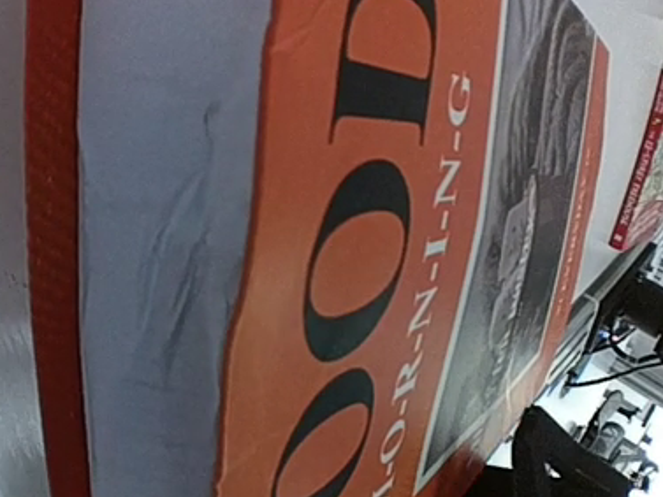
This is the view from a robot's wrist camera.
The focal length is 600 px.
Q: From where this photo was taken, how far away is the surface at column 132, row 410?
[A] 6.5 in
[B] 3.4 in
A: [B] 3.4 in
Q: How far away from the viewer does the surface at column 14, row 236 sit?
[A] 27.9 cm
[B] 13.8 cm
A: [B] 13.8 cm
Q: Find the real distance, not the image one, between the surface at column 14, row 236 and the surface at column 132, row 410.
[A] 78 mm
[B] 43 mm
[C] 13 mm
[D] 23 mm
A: [A] 78 mm
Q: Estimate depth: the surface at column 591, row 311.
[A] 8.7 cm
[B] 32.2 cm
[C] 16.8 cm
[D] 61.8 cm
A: [D] 61.8 cm
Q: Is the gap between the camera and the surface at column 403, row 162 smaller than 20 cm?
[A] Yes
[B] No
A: [A] Yes
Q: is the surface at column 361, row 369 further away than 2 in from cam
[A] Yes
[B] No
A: [A] Yes
